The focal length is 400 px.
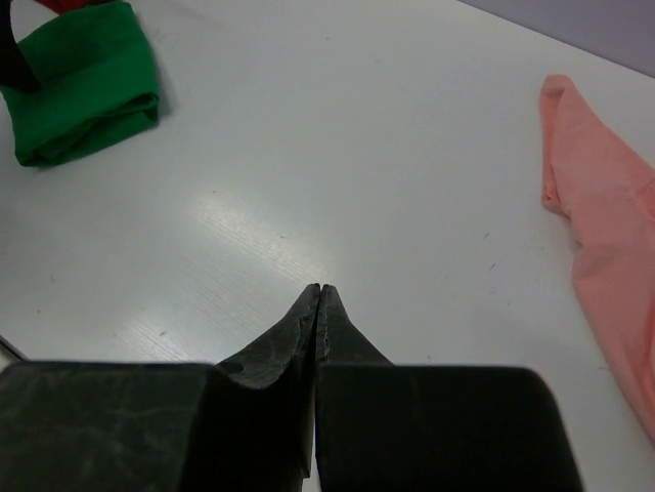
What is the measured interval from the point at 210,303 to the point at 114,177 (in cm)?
22.3

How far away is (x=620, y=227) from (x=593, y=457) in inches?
9.11

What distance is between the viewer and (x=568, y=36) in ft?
1.708

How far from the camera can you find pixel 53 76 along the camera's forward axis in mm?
545

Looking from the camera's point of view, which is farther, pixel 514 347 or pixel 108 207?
pixel 108 207

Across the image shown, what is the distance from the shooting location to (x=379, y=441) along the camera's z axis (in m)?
0.030

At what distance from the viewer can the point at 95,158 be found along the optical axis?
0.537 metres

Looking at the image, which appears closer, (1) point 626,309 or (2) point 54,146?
(1) point 626,309

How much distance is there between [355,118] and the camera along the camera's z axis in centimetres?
52.1

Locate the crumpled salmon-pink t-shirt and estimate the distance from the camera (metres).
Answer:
(604, 237), 0.411 metres

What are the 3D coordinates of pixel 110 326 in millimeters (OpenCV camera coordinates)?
(-263, 96, 465)

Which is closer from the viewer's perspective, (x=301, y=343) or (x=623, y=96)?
(x=301, y=343)

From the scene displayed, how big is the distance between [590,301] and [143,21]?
709mm

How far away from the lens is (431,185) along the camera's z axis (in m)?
0.485

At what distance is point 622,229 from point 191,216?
48.4 cm

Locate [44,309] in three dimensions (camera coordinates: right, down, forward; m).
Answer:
(-0.350, 0.078, 0.478)

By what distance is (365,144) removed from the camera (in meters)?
0.509

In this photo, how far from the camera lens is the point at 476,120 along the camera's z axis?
0.506 m
